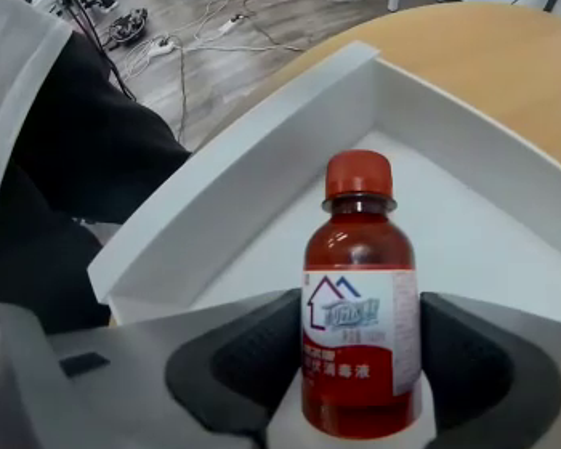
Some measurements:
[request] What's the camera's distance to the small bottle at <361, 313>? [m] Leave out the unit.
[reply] 0.088
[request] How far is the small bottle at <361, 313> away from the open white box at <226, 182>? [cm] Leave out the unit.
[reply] 7.4
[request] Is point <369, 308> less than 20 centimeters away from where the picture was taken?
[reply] Yep.
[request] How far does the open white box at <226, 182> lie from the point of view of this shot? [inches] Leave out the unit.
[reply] 4.1
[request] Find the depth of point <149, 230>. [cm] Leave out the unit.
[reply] 10.3
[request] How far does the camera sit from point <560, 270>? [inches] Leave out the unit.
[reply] 3.1
